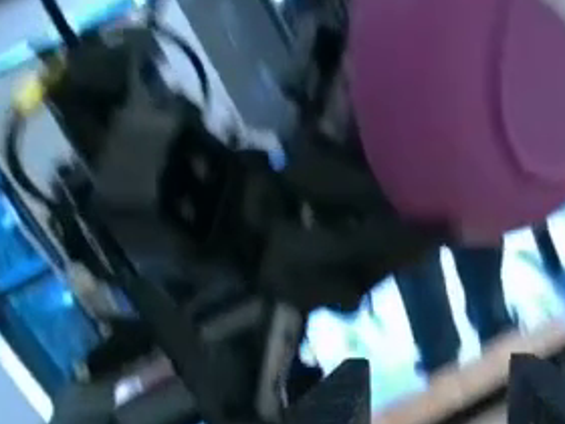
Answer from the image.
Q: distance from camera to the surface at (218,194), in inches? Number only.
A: 12.0
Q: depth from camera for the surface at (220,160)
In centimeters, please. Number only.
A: 30.2
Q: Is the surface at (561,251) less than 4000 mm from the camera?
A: Yep.
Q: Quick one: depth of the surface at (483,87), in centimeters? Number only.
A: 21.0
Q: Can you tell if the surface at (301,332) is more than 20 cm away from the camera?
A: Yep.
